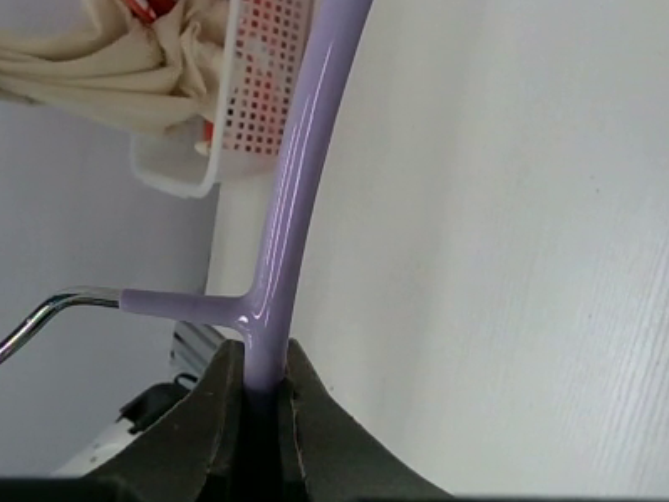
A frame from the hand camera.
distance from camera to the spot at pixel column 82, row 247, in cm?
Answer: 84.1 cm
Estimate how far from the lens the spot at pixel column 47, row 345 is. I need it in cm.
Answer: 84.1 cm
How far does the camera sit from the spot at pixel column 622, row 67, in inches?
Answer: 15.3 in
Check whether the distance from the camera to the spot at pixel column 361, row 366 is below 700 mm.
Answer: Yes
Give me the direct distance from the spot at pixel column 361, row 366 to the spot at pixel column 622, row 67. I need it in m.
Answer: 0.311 m
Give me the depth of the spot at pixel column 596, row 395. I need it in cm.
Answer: 39.0 cm
